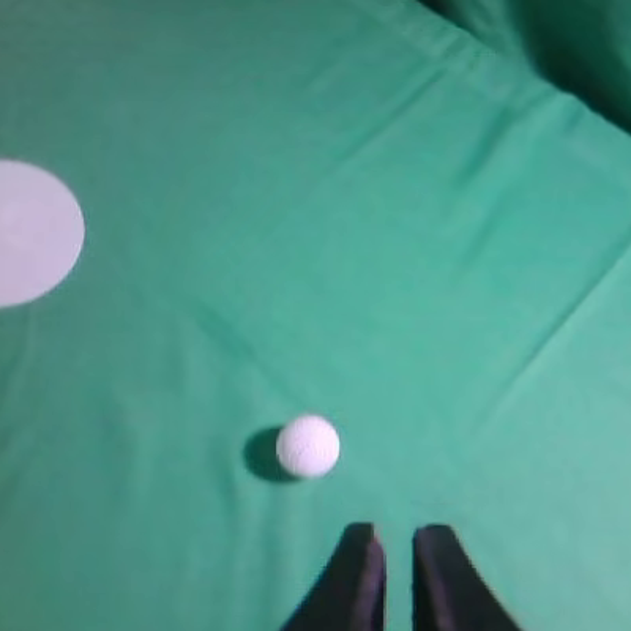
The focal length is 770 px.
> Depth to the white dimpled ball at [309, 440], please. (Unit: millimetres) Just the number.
483
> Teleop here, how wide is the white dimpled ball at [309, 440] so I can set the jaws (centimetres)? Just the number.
4
